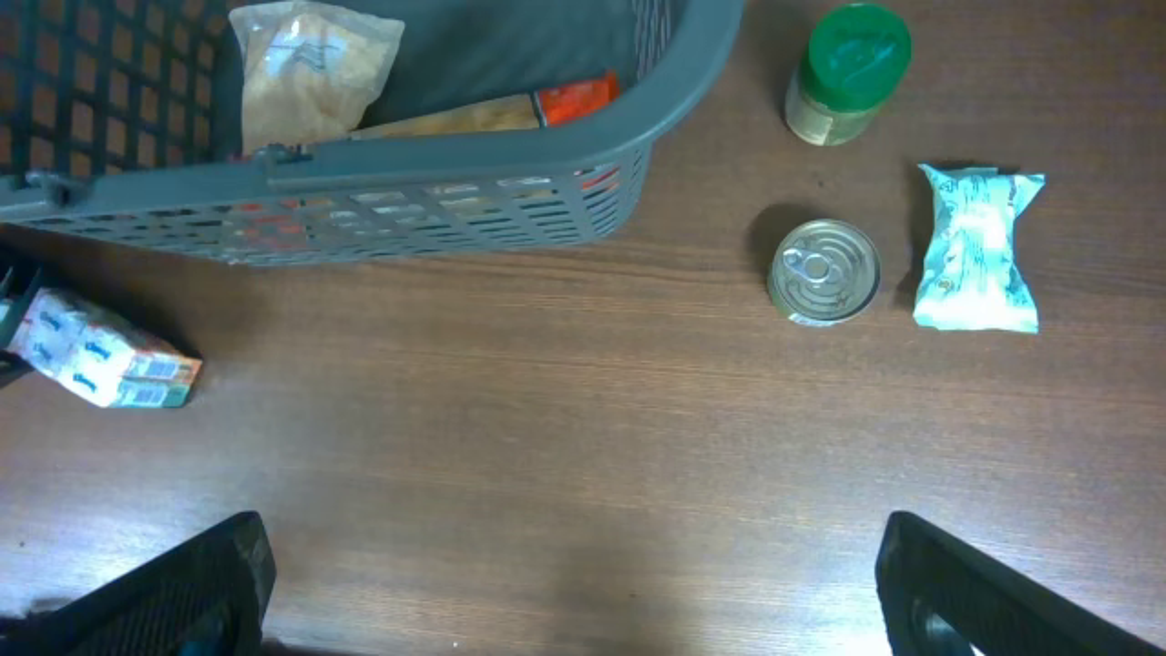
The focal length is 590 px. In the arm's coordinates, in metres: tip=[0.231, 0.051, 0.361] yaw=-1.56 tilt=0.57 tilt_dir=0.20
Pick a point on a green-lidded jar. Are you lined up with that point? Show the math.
Green-lidded jar: at (849, 71)
Spot straight below the gripper: (637, 433)
Gap right in the image ~ 0.146 m
Gap up in the image ~ 0.241 m
Image right, in the arm's axes = (cos(yaw), sin(yaw)) = (cos(-1.56), sin(-1.56)) = (0.011, -1.000)
Image up, in the arm's axes = (-sin(yaw), cos(yaw)) = (1.000, 0.011)
Move = gap right * image right + gap up * image up = 0.146 * (0.011, -1.000) + 0.241 * (1.000, 0.011) = (0.243, -0.143) m
New position = tip + move = (0.231, 0.051) + (0.243, -0.143) = (0.474, -0.092) m
Length of the move = sqrt(0.243**2 + (-0.143)**2) = 0.282 m
Lined up (within 0.02 m)? 0.282 >= 0.02, so no
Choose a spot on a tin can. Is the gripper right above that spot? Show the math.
Tin can: at (826, 270)
Spot straight below the gripper: (637, 433)
Gap right in the image ~ 0.138 m
Gap up in the image ~ 0.120 m
Image right, in the arm's axes = (cos(yaw), sin(yaw)) = (cos(-1.56), sin(-1.56)) = (0.011, -1.000)
Image up, in the arm's axes = (-sin(yaw), cos(yaw)) = (1.000, 0.011)
Move = gap right * image right + gap up * image up = 0.138 * (0.011, -1.000) + 0.120 * (1.000, 0.011) = (0.122, -0.137) m
New position = tip + move = (0.231, 0.051) + (0.122, -0.137) = (0.353, -0.086) m
Length of the move = sqrt(0.122**2 + (-0.137)**2) = 0.183 m
Lined up (within 0.02 m)? 0.183 >= 0.02, so no
